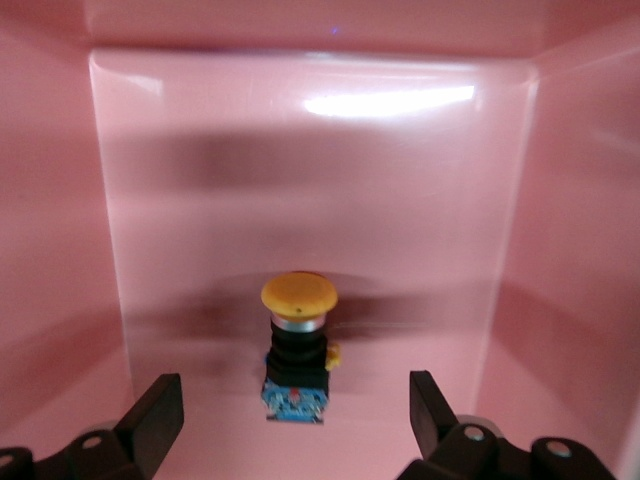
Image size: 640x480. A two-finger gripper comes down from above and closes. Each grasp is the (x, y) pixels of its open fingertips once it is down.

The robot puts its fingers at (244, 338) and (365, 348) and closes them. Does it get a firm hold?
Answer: Yes

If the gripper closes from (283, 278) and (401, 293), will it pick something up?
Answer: No

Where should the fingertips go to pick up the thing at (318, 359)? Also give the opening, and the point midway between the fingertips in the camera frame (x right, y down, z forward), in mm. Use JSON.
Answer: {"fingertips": [[251, 339], [357, 343]], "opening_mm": 62, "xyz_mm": [-11, 58, 226]}

